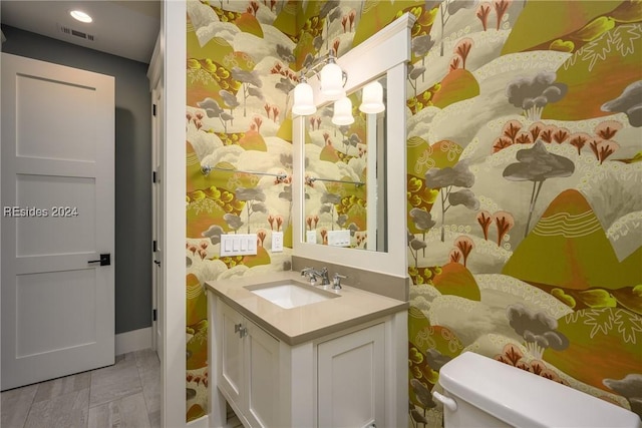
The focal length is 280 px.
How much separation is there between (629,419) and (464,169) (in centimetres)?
79

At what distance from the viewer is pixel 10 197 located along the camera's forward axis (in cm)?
199

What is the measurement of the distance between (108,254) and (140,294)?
0.53 meters

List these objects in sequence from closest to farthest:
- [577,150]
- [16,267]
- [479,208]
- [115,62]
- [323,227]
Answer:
[577,150], [479,208], [323,227], [16,267], [115,62]

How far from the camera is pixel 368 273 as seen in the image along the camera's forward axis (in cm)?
138

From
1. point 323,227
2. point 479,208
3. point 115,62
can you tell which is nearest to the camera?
point 479,208

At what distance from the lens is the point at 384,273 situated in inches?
51.7

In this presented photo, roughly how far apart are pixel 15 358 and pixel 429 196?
2949mm

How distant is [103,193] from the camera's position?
7.55 ft

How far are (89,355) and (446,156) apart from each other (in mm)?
2907

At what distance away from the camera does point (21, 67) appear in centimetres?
203

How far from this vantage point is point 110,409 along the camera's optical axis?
5.93 ft

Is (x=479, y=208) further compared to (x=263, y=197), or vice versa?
(x=263, y=197)

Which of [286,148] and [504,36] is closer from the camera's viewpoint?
[504,36]

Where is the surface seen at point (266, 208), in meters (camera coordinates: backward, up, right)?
(-1.82, 0.03, -0.35)

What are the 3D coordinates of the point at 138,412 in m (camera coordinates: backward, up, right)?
(-1.79, -1.25, -1.14)

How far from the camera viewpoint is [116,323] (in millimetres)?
2537

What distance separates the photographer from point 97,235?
2.29m

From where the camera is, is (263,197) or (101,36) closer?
(263,197)

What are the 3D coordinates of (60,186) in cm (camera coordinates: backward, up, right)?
(-215, 20, -197)

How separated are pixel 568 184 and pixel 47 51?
3470 mm

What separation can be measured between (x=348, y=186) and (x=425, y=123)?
20.9 inches

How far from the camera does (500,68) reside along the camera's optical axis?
97 centimetres
